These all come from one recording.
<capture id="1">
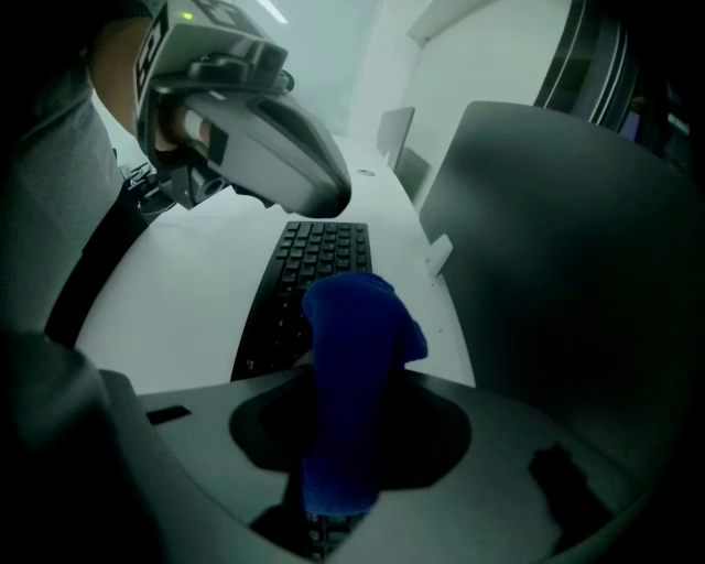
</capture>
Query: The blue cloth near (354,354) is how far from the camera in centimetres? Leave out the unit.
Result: 8
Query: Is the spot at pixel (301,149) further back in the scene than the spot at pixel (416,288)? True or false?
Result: false
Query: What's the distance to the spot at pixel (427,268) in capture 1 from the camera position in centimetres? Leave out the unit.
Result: 25
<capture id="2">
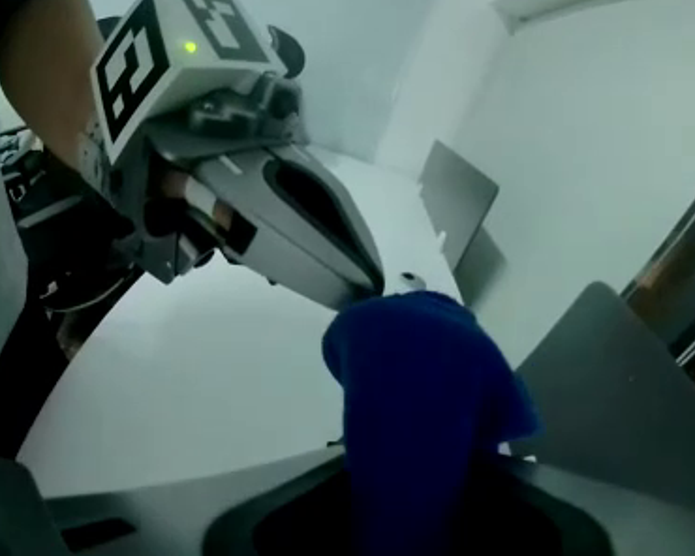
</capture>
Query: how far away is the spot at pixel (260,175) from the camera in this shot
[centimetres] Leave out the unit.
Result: 13
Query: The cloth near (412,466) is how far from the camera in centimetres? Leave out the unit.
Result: 7
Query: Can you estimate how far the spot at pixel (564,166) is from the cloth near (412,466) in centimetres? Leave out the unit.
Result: 76
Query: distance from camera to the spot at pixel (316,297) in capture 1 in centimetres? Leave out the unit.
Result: 10
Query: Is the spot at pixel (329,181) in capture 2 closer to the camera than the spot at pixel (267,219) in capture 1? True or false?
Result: true
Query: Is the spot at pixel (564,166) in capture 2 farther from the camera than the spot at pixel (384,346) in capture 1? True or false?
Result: true
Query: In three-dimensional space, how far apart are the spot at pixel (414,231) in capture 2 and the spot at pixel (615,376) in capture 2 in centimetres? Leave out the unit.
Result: 68
